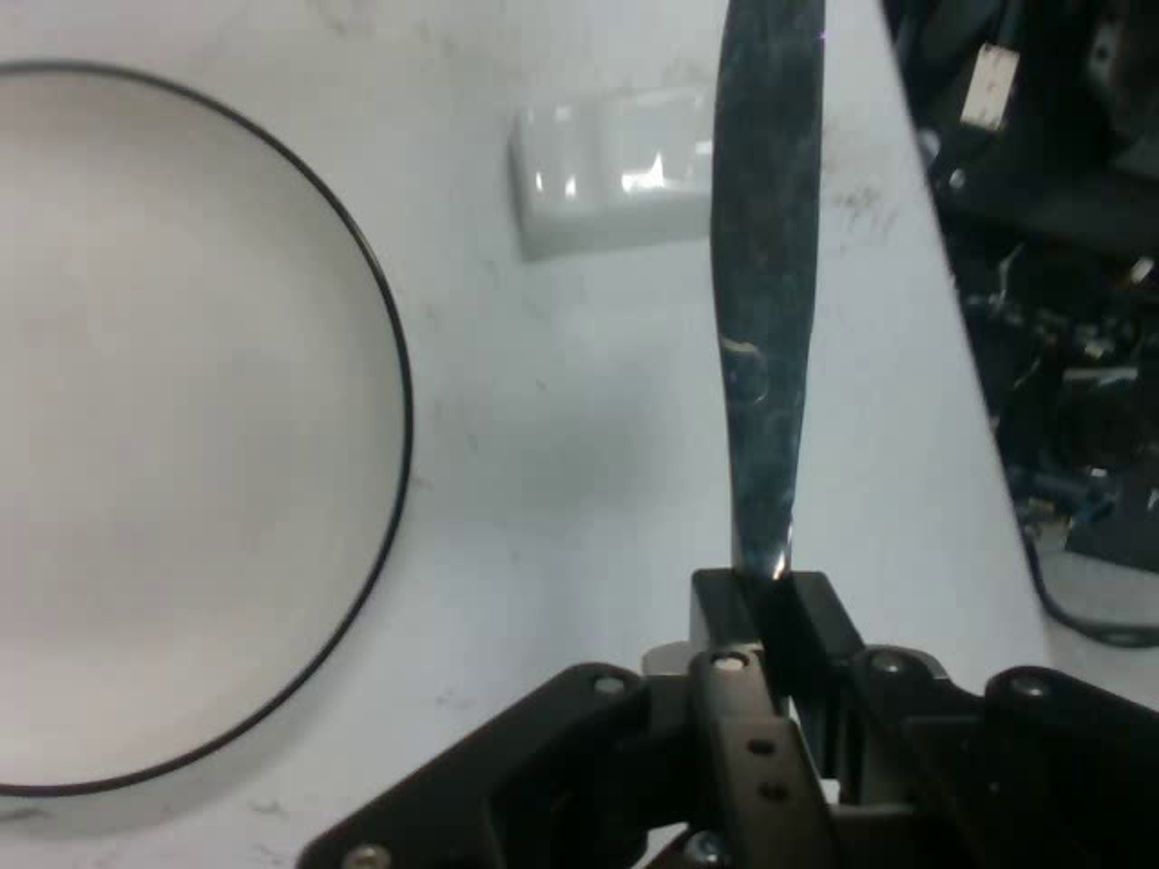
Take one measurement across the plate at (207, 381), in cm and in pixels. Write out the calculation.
Physical size ~ 16.1 cm
Edges: (206, 98), (206, 752)
Size in pixels = 752 - 98 = 654 px
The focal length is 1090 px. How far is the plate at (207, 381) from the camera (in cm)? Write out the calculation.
Depth = focal length * physical size / size in pixels = 1090 * 16.1 / 654 = 26.8 cm
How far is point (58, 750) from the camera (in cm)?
27.7
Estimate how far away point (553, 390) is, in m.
0.299
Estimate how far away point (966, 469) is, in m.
0.300
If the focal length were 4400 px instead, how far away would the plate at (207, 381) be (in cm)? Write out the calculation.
Depth = focal length * physical size / size in pixels = 4400 * 16.1 / 654 = 108.3 cm
